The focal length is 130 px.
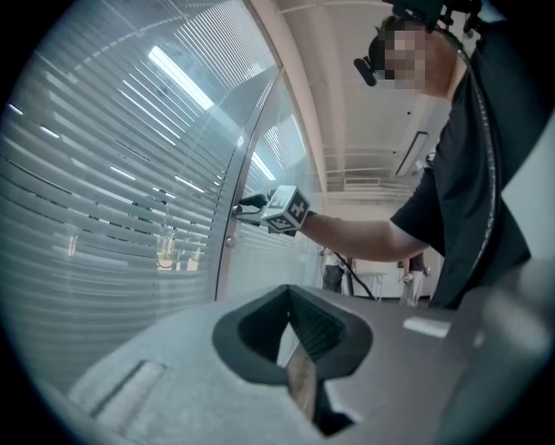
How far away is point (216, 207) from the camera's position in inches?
14.54

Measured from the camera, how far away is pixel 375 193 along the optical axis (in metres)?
3.008

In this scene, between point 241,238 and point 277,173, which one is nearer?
point 241,238

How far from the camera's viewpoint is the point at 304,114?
1.205 meters

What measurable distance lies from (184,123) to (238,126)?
8.76 inches

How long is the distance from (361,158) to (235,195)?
3.742m

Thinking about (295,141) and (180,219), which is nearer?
(180,219)

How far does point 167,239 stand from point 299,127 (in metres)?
1.471

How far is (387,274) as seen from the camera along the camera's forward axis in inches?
110.38

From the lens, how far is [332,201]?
391.2cm

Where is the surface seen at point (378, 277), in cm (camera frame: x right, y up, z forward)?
(268.6, -148.6, 286.4)

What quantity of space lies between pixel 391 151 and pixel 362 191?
1.265 m

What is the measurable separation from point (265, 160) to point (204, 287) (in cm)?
58.2

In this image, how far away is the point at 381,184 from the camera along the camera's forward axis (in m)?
2.972

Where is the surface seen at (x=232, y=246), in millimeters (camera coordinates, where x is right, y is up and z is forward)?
(-135, -71, 383)

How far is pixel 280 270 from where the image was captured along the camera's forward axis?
2.628 ft

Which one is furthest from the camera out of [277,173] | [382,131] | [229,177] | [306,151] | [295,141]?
[382,131]

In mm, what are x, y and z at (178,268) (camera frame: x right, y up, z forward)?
(-239, -112, 267)

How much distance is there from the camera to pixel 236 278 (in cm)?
44.5

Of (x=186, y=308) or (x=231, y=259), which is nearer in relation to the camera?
(x=186, y=308)

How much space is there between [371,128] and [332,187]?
6.973ft

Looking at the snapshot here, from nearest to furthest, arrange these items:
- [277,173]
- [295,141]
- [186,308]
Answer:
[186,308]
[277,173]
[295,141]

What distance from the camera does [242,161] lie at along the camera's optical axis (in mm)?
449
